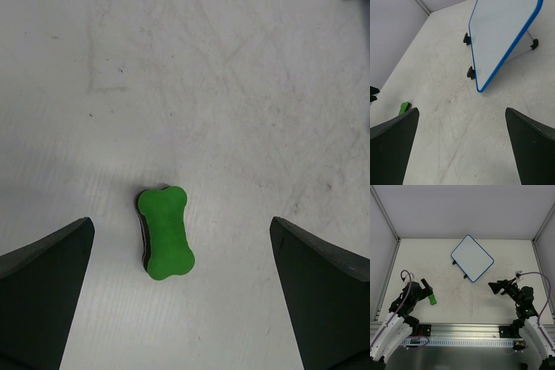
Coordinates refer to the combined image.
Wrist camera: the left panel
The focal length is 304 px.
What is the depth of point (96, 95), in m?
0.23
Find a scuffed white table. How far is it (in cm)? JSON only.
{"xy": [52, 100], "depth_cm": 21.8}
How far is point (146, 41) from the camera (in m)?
0.24
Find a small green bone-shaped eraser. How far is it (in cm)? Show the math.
Pixel: (165, 243)
Opposite edges: (159, 189), (171, 275)
Size in pixels = √((171 - 159)² + (275 - 189)²) = 87 px
Actual size ≈ 6.9 cm
Depth = focal length × actual size / size in pixels = 304 × 6.9 / 87 = 24.1 cm
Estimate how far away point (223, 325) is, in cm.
28.0
